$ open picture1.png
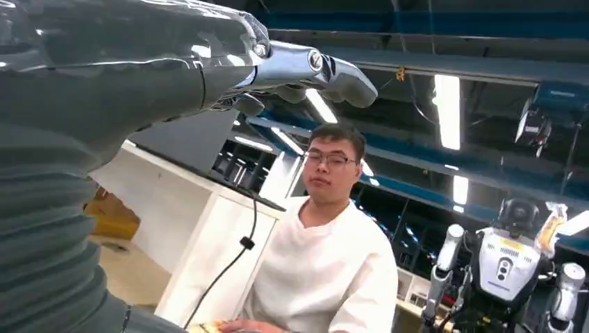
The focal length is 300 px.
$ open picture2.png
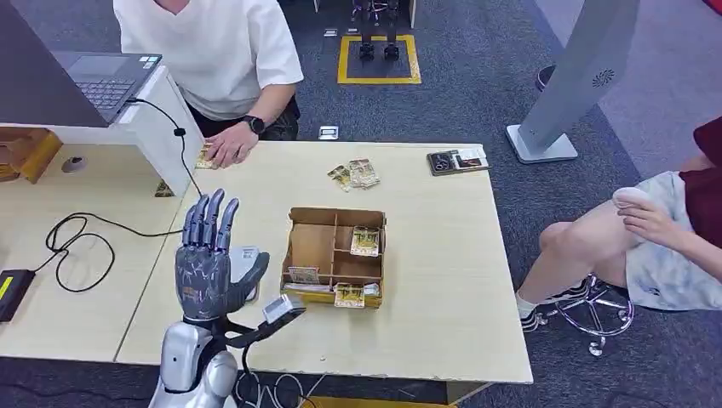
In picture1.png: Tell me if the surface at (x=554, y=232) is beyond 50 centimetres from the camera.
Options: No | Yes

Yes

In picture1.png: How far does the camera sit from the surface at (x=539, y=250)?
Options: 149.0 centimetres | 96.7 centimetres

96.7 centimetres

